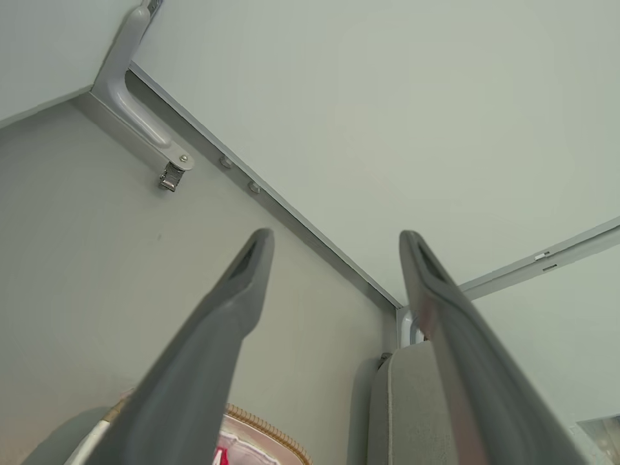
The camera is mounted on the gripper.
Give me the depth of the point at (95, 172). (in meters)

Approximately 0.620 m.

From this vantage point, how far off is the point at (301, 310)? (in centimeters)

I'd estimate 80.5 cm.

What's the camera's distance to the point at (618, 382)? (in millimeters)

About 1007 mm from the camera.

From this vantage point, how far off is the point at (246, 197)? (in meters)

It's about 0.895 m away.

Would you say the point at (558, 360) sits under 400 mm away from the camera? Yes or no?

No.

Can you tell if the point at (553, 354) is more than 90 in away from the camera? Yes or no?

No.

